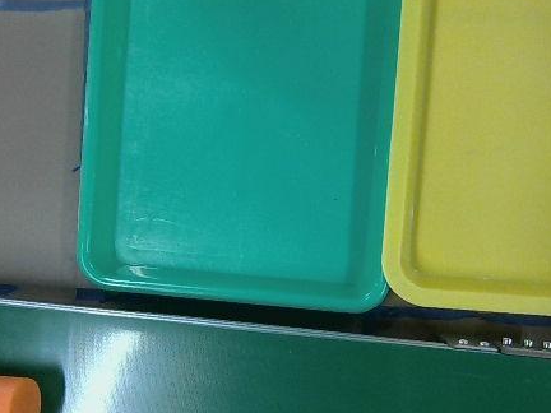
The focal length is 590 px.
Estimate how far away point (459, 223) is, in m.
0.48
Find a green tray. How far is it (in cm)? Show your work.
Pixel: (239, 114)
Edge pixels: (85, 134), (388, 149)
Span in the image = sqrt((388 - 85)^2 + (149 - 134)^2) = 303 px
True span: about 24.1 cm
Distance = focal length * true span / span in the image = 590 * 24.1 / 303 = 46.9 cm
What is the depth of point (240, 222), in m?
0.49
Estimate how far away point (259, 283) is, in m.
0.48
